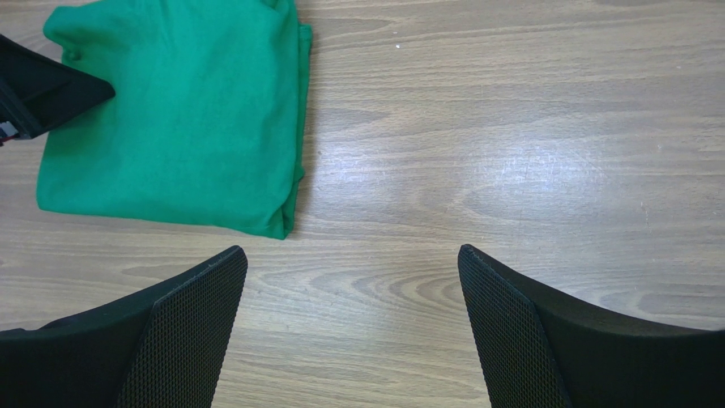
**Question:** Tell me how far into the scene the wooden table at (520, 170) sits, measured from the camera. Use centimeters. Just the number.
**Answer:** 26.9

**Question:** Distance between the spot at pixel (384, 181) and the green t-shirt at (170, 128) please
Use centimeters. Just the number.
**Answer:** 17.5

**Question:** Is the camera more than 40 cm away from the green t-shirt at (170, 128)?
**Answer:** no

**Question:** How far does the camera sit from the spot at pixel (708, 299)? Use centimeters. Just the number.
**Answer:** 24.4

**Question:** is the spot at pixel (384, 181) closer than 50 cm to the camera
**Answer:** yes

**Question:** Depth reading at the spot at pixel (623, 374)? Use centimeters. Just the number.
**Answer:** 5.5

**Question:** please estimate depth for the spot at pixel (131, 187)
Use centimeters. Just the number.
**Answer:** 29.6

